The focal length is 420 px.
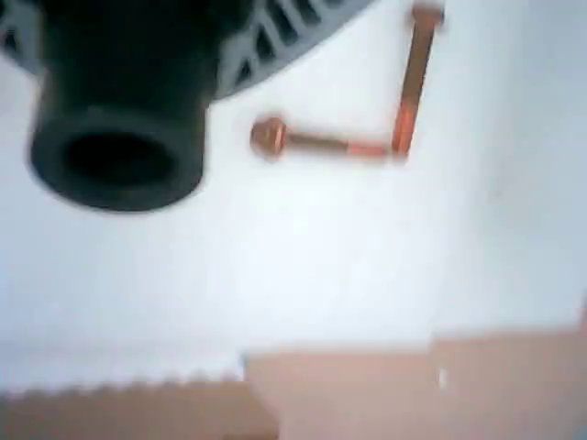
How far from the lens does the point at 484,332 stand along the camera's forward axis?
0.277 m

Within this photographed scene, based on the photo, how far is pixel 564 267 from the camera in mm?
274

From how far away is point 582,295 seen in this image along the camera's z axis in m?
0.271

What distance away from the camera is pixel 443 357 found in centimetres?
27.8

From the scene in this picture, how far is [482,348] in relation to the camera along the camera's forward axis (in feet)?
0.911

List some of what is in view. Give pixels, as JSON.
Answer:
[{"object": "black sleeve", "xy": [120, 137]}]

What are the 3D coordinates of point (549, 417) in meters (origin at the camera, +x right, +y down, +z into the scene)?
(0.168, 0.131, 0.267)

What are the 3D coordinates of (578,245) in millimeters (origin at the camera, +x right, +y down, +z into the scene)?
(191, 21, 275)

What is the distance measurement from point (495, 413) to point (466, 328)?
0.059 metres

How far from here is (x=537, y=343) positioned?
0.899 feet

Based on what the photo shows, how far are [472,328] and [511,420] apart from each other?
6.4cm

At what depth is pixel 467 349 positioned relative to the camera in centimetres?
27.8

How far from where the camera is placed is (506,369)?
0.276 m

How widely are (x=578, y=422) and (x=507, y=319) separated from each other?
0.248 feet
